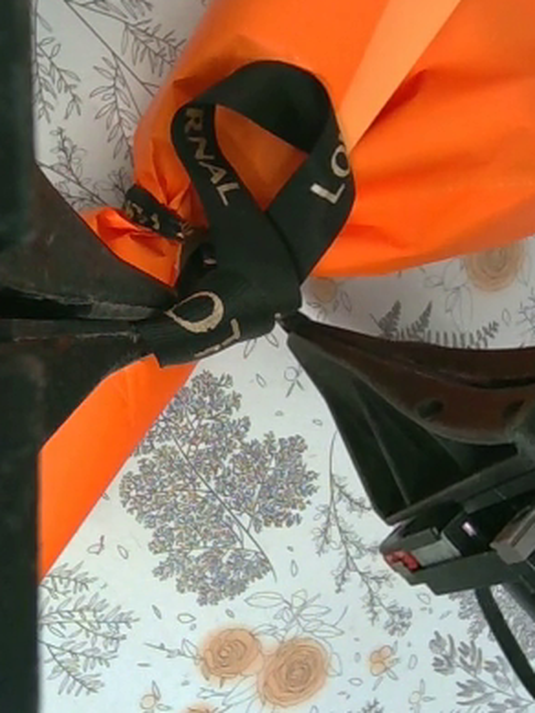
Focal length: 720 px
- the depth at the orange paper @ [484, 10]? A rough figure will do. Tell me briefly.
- I'd say 261 millimetres.
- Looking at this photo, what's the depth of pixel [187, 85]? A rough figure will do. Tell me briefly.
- 232 millimetres from the camera.
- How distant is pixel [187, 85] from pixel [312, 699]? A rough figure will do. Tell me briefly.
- The distance is about 313 millimetres.
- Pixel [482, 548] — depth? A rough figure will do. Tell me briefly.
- Roughly 215 millimetres.
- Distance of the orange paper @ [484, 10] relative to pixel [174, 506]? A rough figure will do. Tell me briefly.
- About 240 millimetres apart.
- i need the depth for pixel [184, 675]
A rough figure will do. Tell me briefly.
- 349 millimetres or so.
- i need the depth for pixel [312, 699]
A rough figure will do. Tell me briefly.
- That's 386 millimetres.
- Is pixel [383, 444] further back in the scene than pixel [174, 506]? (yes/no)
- no
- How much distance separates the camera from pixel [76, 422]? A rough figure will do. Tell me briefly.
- I'd estimate 222 millimetres.
